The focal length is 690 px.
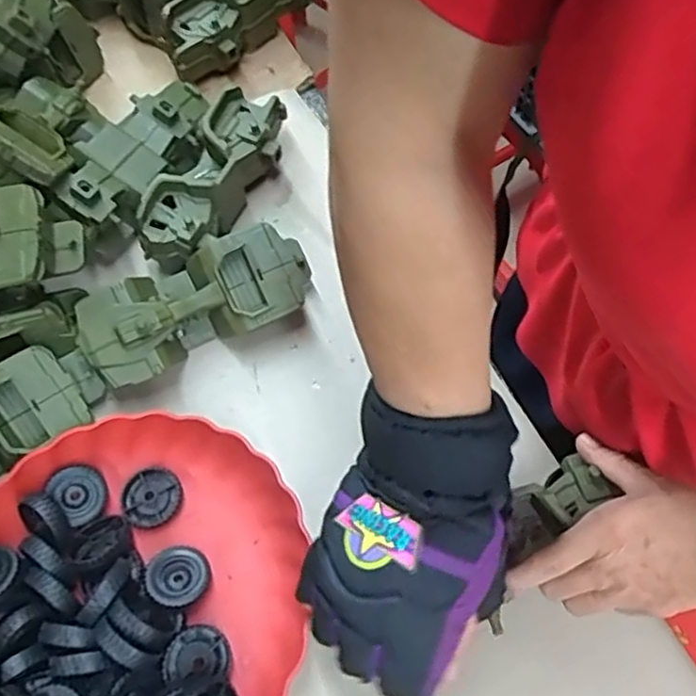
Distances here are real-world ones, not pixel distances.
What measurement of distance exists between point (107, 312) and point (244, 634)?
25.5 centimetres

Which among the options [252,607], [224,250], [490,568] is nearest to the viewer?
[490,568]

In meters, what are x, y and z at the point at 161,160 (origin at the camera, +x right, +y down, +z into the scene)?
(-0.167, -0.168, 0.616)

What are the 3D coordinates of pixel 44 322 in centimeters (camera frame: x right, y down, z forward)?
(-23.0, -2.0, 53.0)

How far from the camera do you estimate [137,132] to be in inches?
24.27

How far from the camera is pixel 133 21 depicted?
73.9 centimetres

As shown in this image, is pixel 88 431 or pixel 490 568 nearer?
pixel 490 568

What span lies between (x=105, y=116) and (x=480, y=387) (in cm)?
51.1

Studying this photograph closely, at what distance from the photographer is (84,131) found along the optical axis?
0.631 metres

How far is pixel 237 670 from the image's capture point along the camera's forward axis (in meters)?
0.474

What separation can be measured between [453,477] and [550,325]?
0.140 meters

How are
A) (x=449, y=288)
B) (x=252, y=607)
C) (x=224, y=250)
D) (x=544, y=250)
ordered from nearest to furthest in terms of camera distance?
1. (x=449, y=288)
2. (x=544, y=250)
3. (x=252, y=607)
4. (x=224, y=250)

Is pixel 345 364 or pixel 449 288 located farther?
pixel 345 364

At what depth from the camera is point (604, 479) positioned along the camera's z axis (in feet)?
1.455

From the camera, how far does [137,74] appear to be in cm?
73.9

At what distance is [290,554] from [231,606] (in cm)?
5.5

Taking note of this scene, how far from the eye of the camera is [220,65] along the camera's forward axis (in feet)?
2.323

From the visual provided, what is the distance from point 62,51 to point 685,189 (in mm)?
704

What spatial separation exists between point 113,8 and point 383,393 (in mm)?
629

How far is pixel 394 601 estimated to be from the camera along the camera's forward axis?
14.41 inches

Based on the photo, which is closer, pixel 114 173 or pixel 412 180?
pixel 412 180

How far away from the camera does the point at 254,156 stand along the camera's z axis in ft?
2.061

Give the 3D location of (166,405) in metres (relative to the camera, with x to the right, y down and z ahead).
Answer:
(-0.148, 0.047, 0.568)
